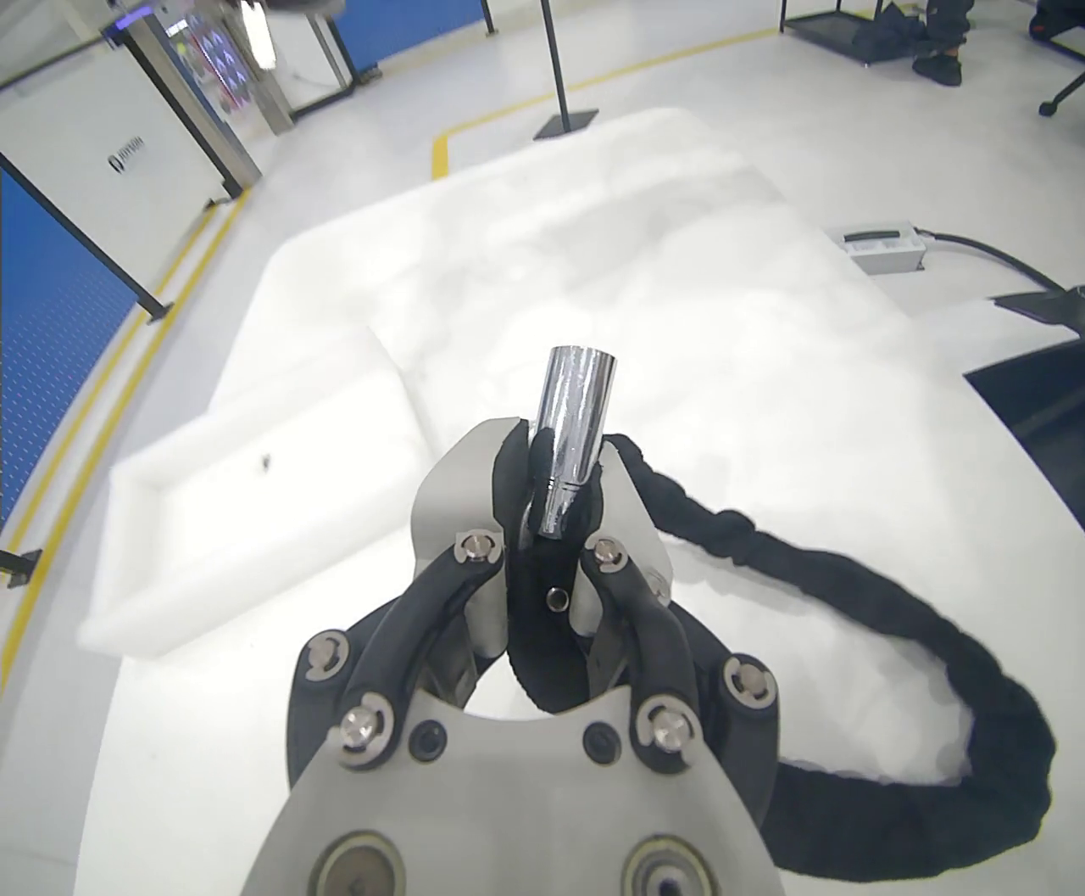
Held at the same distance in front of a wrist camera, which would block more of the view, the chrome cylinder @ (570, 418) or the shallow white foam tray @ (273, 486)?
Answer: the shallow white foam tray
Which half of the photo, right or left, would you crop off to get rid of the shallow white foam tray @ (273, 486)?
Answer: left
From a fixed spot the same distance from both, which of the chrome cylinder @ (570, 418) or the shallow white foam tray @ (273, 486) would need more zoom to fill the frame?
Answer: the chrome cylinder
Would the shallow white foam tray @ (273, 486) sit on the left once the photo is rotated through 180 degrees?
Answer: no
